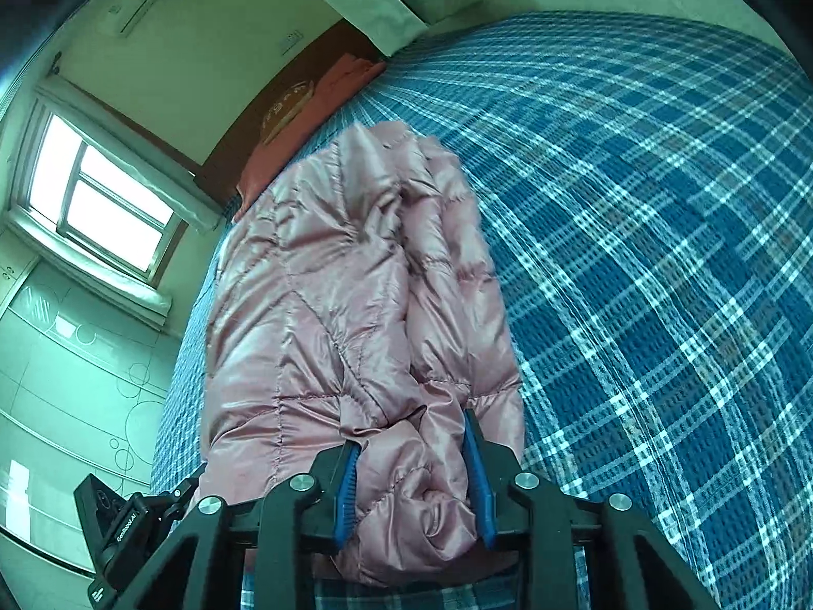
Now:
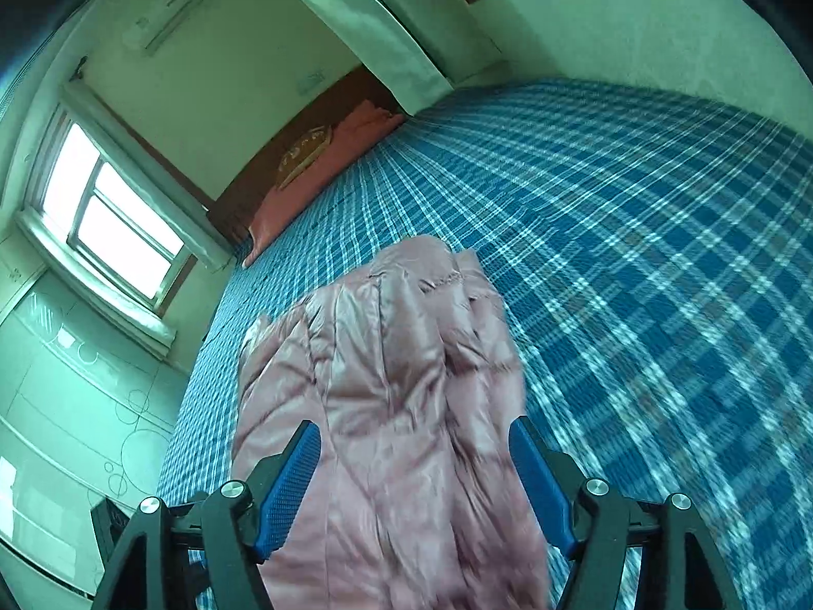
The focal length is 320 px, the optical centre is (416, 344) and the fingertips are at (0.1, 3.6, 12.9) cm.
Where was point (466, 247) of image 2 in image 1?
[432, 139]
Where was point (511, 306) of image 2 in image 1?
[471, 169]
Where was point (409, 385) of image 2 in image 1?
[366, 213]
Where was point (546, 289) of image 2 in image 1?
[504, 150]
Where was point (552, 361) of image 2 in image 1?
[511, 199]
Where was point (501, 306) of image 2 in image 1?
[458, 164]
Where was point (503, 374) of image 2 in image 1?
[456, 203]
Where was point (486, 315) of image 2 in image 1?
[443, 168]
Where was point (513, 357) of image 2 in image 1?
[467, 192]
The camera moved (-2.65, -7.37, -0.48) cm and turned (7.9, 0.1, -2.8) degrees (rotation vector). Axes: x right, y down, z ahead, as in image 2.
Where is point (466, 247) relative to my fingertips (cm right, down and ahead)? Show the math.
Same point in image 1: (432, 139)
Lens distortion: too large to triangulate
Depth ≈ 32.1 cm
Right of the camera ≈ 5.2 cm
Down from the camera ≈ -10.1 cm
From the fingertips = (right, down, depth) − fingertips = (5.2, -10.1, 32.1) − (0.1, 3.6, 12.9) = (5.1, -13.7, 19.2) cm
Between the fingers? no
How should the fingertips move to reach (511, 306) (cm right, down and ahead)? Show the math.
Same point in image 1: (471, 169)
Lens distortion: too large to triangulate
Depth ≈ 24.1 cm
Right of the camera ≈ 7.4 cm
Down from the camera ≈ -2.9 cm
From the fingertips = (right, down, depth) − fingertips = (7.4, -2.9, 24.1) − (0.1, 3.6, 12.9) = (7.3, -6.5, 11.2) cm
Between the fingers? no
